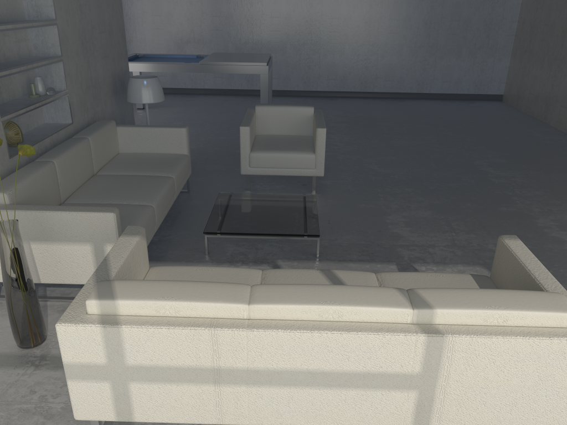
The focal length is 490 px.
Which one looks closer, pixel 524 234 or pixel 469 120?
pixel 524 234

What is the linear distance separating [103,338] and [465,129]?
20.2ft

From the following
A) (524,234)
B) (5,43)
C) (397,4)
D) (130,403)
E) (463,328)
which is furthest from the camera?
(397,4)

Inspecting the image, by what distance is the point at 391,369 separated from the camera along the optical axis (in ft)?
5.60

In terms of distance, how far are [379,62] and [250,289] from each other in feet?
24.6

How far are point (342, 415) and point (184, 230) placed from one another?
87.3 inches

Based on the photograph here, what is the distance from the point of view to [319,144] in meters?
4.28

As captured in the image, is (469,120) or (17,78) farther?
(469,120)

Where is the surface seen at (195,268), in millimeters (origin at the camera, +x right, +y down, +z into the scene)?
(-439, 277, 2441)

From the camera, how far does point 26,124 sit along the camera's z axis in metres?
3.58

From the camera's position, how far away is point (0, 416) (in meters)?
2.05

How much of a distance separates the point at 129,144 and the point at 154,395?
2.88m

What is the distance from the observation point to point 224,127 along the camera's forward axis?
6654 millimetres

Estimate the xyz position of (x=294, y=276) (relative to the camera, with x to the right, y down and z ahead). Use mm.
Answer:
(52, 311, 2387)

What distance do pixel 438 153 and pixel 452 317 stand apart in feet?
14.1

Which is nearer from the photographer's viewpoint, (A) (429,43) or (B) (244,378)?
(B) (244,378)

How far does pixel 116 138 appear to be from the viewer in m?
4.15

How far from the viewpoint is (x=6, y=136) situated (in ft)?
10.3

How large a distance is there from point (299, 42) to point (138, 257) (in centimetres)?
693

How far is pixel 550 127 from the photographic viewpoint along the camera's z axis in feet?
22.7

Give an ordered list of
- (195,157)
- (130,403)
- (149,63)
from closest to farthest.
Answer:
(130,403) → (195,157) → (149,63)

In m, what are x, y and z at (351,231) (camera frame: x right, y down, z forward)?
(0.52, 0.14, 3.73)

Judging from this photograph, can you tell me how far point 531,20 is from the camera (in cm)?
770
